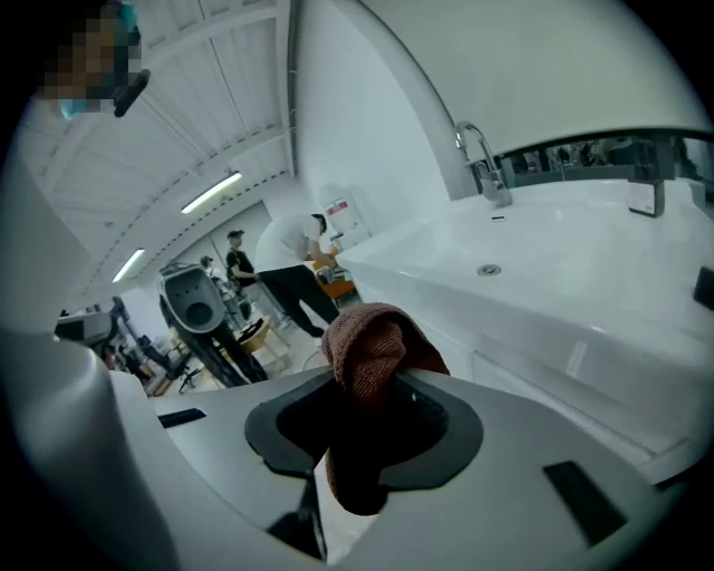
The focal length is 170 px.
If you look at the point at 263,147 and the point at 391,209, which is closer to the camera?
the point at 391,209

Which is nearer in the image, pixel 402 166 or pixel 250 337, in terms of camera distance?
pixel 402 166

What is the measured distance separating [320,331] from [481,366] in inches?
61.40

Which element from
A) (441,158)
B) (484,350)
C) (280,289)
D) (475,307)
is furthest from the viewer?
(280,289)

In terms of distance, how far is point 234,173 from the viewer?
2.150m

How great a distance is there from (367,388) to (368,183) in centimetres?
136.8

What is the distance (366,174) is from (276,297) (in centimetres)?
122.4

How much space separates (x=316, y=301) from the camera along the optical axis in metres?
1.376

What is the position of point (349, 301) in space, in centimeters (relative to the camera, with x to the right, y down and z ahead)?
(-17.4, 24.4, 229.7)

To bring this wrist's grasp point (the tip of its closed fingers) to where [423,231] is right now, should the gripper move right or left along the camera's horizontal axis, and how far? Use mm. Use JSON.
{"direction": "right", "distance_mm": 251}

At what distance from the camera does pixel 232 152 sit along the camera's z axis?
6.124ft

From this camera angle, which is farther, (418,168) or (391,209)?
(391,209)

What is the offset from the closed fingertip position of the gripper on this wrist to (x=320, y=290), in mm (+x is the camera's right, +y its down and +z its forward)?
(-344, 3, 1291)

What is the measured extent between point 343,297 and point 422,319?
2.077m

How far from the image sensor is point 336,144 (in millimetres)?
1267

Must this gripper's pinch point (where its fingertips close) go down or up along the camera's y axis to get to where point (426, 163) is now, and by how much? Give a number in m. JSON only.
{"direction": "up", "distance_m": 0.597}

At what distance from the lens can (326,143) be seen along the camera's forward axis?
1438mm

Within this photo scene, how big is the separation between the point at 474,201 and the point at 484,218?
4.74 inches

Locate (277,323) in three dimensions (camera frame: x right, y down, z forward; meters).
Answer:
(-1.356, 0.638, 2.486)

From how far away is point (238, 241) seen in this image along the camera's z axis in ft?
7.358

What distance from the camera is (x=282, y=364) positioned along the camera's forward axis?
155.1cm

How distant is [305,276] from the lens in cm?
129.0

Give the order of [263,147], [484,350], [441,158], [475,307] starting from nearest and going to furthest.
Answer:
[475,307] < [484,350] < [441,158] < [263,147]

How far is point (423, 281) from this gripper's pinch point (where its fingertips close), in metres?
0.138

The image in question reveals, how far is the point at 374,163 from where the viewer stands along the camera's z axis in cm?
97.9

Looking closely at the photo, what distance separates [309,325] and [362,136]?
5.158ft

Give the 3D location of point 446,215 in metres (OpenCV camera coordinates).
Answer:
(0.330, -0.268, 0.597)
